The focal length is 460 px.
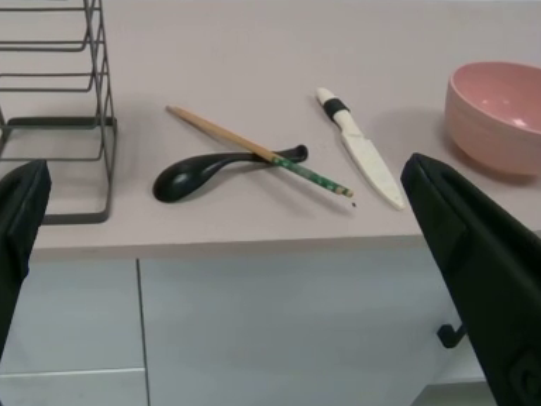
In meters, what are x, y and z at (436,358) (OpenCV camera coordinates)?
(0.208, 0.199, 0.630)

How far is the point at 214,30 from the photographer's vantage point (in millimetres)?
703

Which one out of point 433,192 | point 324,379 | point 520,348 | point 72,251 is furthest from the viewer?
point 324,379

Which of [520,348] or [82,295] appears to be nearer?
[520,348]

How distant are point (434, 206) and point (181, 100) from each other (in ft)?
1.508

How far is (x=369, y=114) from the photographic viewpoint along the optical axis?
566mm

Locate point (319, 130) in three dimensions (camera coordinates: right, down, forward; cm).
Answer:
(5.2, -8.1, 52.8)

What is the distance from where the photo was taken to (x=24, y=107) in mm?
483

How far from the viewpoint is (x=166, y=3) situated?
0.767 metres

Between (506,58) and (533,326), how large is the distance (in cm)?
75.8

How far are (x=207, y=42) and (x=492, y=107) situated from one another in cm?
37.4

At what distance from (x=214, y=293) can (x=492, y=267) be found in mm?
364

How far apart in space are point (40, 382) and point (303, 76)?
0.504 meters

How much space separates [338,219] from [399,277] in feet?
0.343

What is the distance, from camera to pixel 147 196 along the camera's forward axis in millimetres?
407

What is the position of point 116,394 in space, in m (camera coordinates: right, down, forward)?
(-0.193, 0.240, 0.557)

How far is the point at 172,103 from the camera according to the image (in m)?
0.531

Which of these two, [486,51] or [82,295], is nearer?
[82,295]

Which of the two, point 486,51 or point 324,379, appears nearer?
point 324,379

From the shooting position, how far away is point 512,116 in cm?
55.4

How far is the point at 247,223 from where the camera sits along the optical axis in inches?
15.81

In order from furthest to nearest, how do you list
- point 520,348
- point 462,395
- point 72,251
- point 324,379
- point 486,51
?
point 462,395 > point 486,51 > point 324,379 > point 72,251 > point 520,348

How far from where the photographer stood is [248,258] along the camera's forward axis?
414mm
